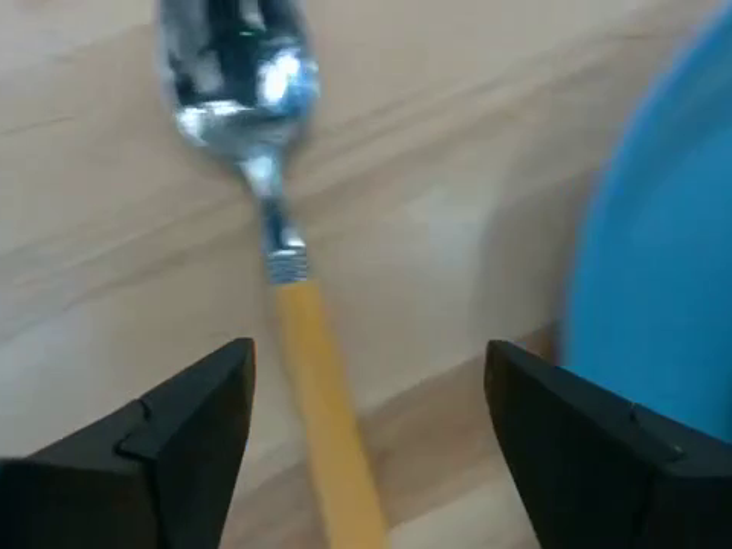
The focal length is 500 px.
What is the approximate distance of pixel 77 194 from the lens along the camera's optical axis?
0.14m

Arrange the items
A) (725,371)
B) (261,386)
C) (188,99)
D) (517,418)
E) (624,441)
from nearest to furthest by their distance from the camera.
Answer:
(624,441), (517,418), (188,99), (261,386), (725,371)

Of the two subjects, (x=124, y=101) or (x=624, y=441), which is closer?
(x=624, y=441)

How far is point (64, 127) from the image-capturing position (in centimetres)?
14.0

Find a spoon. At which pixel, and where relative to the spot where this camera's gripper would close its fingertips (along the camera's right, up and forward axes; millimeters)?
(278, 261), offset (-31, 24, 43)

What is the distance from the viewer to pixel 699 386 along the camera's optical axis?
18.3 centimetres

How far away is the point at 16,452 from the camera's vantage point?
14.3 cm

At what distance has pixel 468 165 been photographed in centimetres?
16.7

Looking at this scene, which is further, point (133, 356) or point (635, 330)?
point (635, 330)

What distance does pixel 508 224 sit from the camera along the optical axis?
0.17 metres

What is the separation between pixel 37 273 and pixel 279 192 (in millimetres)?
77

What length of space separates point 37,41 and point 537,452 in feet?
0.55

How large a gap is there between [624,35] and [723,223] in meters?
0.07

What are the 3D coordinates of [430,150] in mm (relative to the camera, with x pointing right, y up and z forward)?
(21, 41, 164)

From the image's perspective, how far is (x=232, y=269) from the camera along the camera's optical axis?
15.3 cm

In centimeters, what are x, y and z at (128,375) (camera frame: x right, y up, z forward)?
(-7.4, -3.2, 14.9)

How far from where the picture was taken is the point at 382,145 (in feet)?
0.53

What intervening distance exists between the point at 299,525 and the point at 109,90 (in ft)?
0.49
